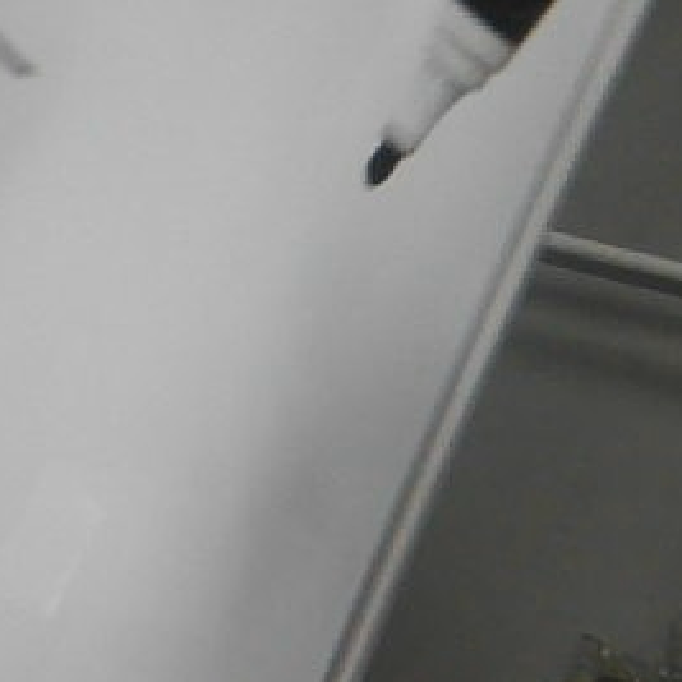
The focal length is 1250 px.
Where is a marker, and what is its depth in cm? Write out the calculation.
Pixel: (486, 39)
Endpoints: (433, 36), (487, 79)
Apparent size = √((487 − 433)² + (79 − 36)²) = 69 px
Real size ≈ 1.1 cm
Distance from the camera = focal length × real size ÷ apparent size = 1250 × 1.1 ÷ 69 = 19.9 cm
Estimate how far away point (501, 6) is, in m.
0.199
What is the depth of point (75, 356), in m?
0.373
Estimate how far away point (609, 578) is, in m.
1.157
